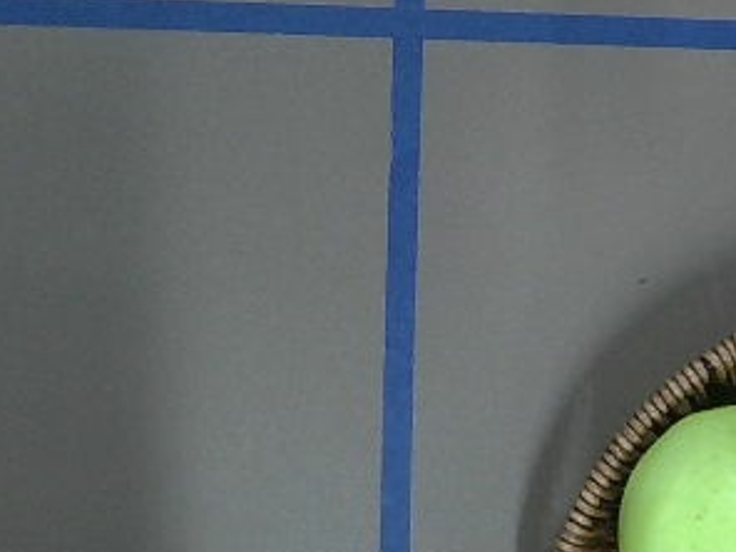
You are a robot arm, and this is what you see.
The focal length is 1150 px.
Prompt: Find the distance between the surface at 28,336 and the camera. Reply in plain English.
Response: I'd say 37.4 centimeters.

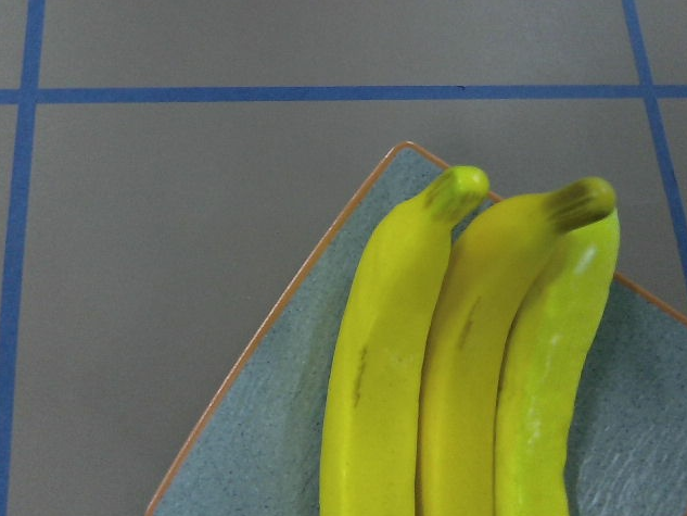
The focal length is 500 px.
Prompt: Find the distance between the surface at 437,205 and the camera. Reply in plain English.
Response: I'd say 21.0 centimeters.

